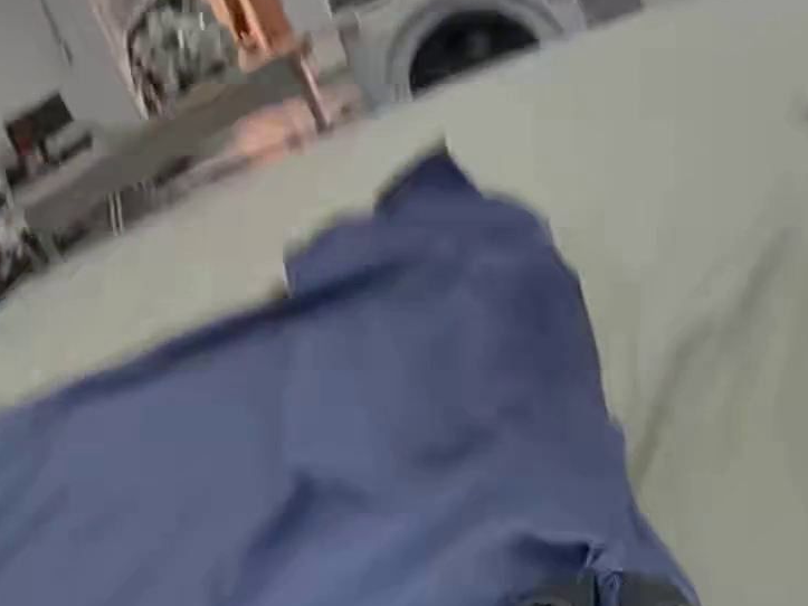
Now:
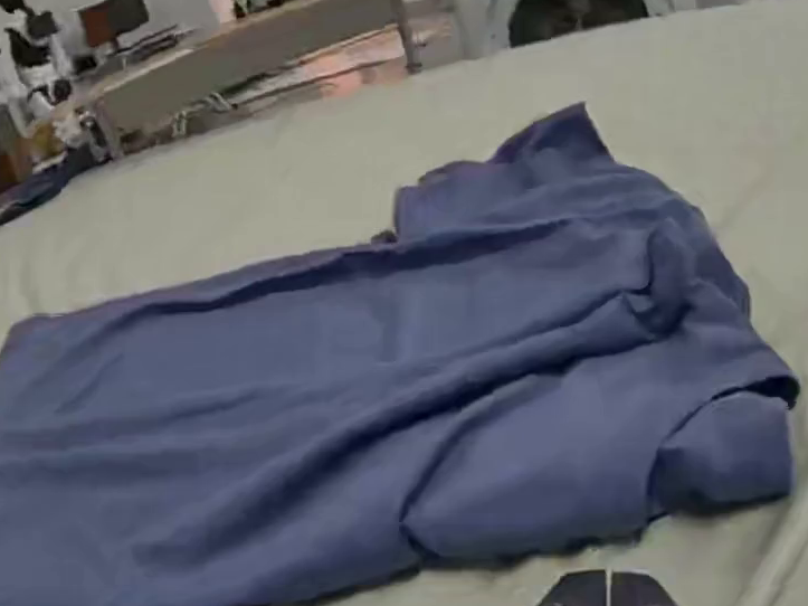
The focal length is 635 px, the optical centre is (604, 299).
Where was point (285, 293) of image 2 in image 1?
[200, 360]
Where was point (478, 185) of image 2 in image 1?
[358, 234]
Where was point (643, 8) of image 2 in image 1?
[534, 41]
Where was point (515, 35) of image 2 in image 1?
[416, 87]
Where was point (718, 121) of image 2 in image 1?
[579, 137]
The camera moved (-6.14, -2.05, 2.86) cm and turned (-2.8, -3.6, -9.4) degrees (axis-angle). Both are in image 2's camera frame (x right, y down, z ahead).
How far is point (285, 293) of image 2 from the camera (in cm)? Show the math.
Match in image 1: (200, 360)
Lens distortion: too large to triangulate
Estimated depth ≈ 44.4 cm
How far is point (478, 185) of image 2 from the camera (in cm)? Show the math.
Match in image 1: (358, 234)
Lens distortion: too large to triangulate
Estimated depth ≈ 48.3 cm
